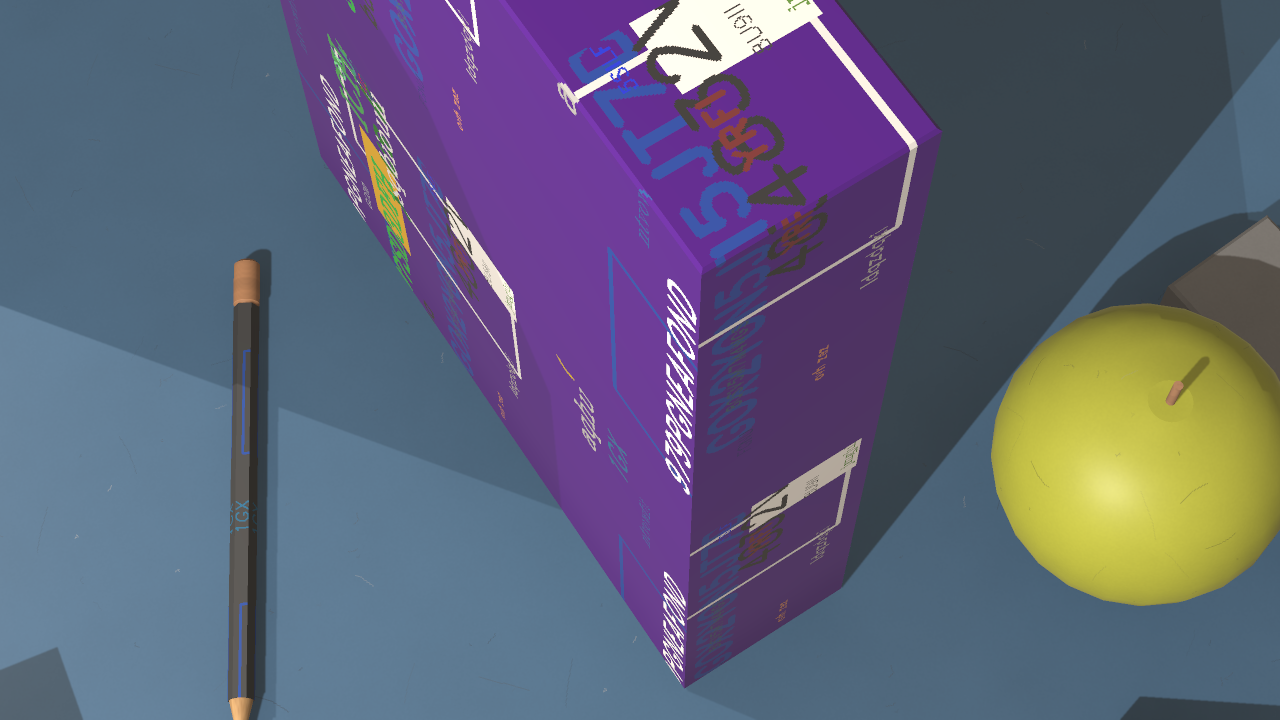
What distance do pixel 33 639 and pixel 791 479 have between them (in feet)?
0.774

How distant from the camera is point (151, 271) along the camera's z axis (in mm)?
724

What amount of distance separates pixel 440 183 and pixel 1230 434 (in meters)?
0.209

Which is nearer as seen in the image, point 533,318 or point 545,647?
point 533,318

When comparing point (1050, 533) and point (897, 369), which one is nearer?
point (1050, 533)

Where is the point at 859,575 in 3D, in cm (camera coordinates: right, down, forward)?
(6.1, 6.0, 68.5)

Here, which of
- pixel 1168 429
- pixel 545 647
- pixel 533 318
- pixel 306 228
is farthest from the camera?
pixel 306 228

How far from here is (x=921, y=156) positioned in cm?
44.7

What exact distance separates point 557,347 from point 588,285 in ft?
0.213

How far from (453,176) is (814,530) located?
12.8 cm

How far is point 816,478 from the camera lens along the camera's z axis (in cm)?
57.9

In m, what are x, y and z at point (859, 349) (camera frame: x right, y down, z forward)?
(0.046, -0.002, 0.518)

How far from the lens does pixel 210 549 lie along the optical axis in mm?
689

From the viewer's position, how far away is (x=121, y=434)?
2.307 feet

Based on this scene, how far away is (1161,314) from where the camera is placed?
2.119ft

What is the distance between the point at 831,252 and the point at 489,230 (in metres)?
0.134

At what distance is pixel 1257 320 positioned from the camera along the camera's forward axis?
683mm

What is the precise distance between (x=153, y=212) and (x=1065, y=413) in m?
0.278

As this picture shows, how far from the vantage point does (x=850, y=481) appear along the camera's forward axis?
0.599 meters

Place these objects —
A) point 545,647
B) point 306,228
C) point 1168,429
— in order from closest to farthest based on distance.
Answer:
point 1168,429, point 545,647, point 306,228

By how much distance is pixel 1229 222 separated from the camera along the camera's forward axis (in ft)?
2.390

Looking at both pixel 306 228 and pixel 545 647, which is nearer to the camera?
pixel 545 647

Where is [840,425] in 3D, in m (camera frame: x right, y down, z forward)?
(0.045, 0.015, 0.555)
